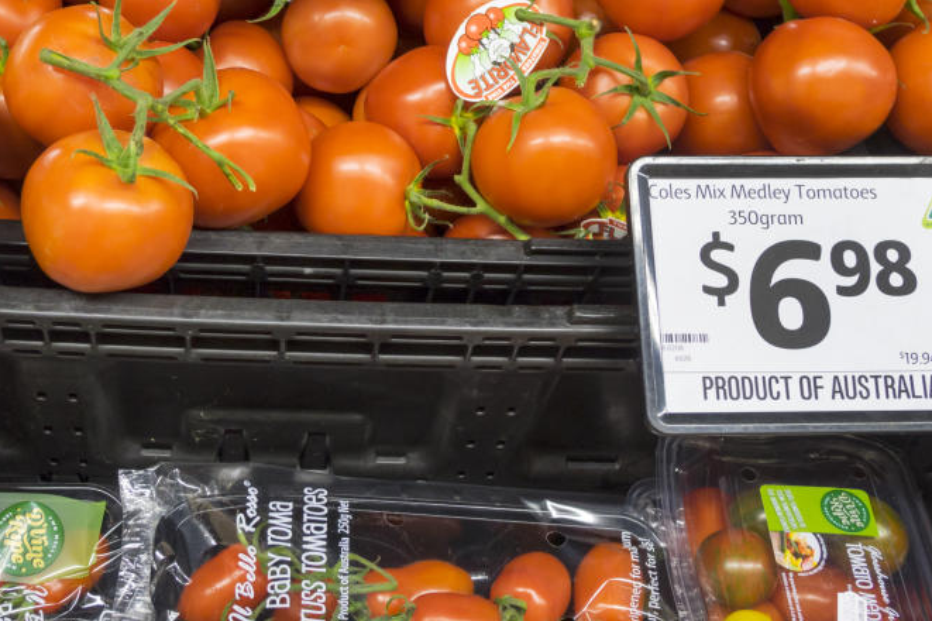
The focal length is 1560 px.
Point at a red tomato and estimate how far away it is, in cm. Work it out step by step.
Position in the image: (103, 215)
Edges: (23, 194), (189, 236)
Apparent size = sqrt((189 - 23)^2 + (236 - 194)^2) = 171 px
True size: about 6.8 cm
Depth = focal length * true size / apparent size = 1560 * 6.8 / 171 = 62.0 cm
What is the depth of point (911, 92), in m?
0.699
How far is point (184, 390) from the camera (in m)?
0.695
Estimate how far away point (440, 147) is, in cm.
71.6
